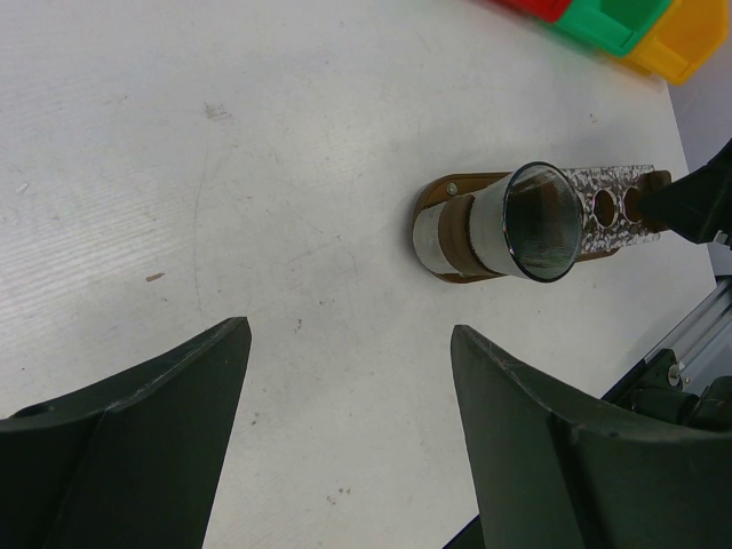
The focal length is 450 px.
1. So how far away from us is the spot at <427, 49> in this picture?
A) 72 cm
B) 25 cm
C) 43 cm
C)
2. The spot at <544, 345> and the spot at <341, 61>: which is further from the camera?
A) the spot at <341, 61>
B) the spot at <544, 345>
B)
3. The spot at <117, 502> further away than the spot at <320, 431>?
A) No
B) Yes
A)
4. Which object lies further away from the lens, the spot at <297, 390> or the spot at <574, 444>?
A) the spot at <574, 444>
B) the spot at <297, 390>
B)
